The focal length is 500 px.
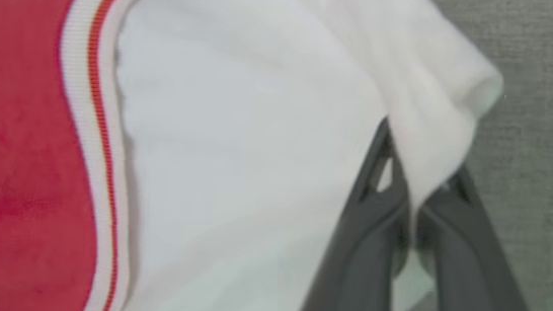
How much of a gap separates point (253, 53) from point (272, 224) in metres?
0.048

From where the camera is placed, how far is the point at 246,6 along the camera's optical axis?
0.479 feet

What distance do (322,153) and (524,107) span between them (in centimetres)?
5.8

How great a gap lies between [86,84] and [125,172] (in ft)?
0.094

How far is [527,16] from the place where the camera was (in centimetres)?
12.6

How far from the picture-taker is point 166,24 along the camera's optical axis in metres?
0.156

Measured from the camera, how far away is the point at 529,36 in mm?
126

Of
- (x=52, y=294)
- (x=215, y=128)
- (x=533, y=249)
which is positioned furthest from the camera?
(x=52, y=294)

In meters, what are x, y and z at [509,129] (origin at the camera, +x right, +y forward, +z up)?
(0.065, 0.130, 0.007)

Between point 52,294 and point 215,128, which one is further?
point 52,294

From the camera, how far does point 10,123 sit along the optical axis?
0.172 metres

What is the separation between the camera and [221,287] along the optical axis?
0.482 feet

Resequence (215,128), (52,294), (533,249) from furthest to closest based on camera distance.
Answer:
(52,294) > (215,128) > (533,249)

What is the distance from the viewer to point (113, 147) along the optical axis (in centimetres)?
16.3

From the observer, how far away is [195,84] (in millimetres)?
153

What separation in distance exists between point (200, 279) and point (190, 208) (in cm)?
2.0

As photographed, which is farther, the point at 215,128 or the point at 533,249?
the point at 215,128

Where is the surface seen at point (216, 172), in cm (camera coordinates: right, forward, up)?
(-1.6, 15.2, -0.4)

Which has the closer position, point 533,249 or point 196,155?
point 533,249

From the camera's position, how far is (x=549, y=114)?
4.94 inches

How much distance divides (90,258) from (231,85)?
67mm

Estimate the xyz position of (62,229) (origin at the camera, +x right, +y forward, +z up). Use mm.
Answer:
(-63, 172, -21)
